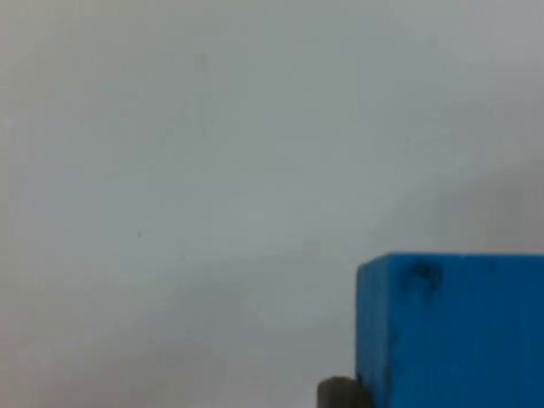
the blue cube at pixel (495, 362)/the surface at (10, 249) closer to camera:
blue cube at pixel (495, 362)
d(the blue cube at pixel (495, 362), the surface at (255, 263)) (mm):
143
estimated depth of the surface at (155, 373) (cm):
22.8
